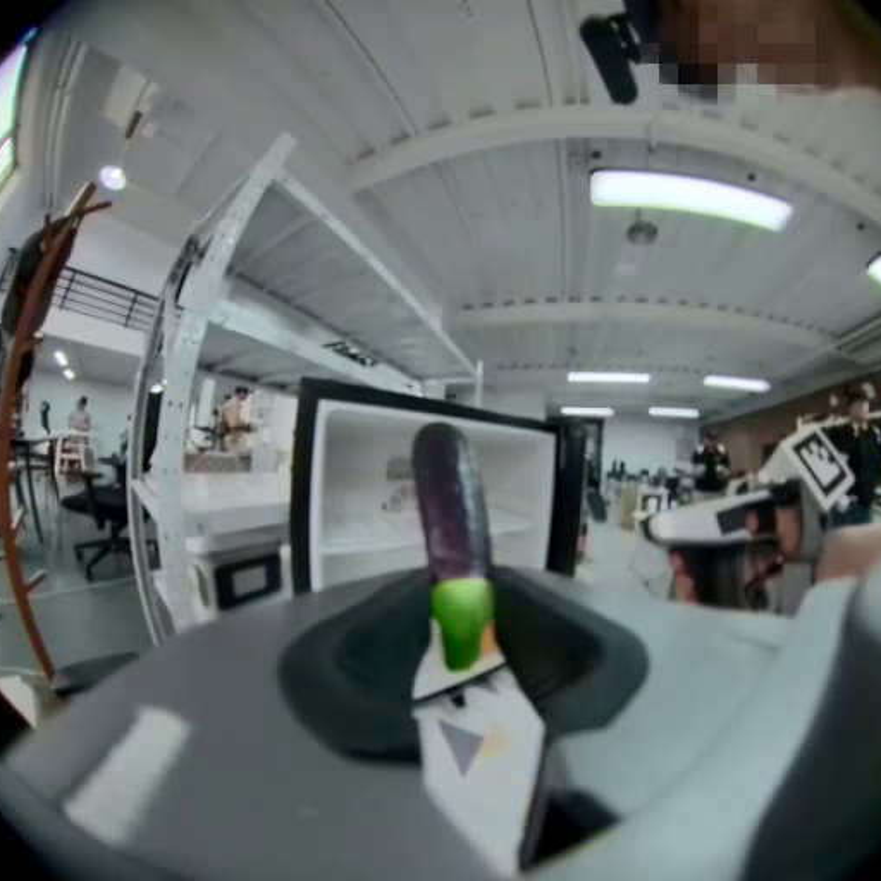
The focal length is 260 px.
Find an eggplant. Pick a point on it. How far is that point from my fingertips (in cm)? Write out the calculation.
Where the fingertips would meet: at (476, 559), depth ≈ 11.0 cm
Eggplant: at (446, 472), depth ≈ 11.2 cm
Ahead = object depth - fingertip depth = 11.2 - 11.0 = 0.2 cm
Right of the fingertips ≈ -1.3 cm
Down from the fingertips ≈ -4.0 cm
Total distance = √(ahead² + right² + down²) = √(0.2² + (-1.3)² + (-4.0)²) = 4.2 cm
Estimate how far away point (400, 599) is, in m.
0.078
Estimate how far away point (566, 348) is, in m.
3.604
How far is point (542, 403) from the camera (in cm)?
512.9
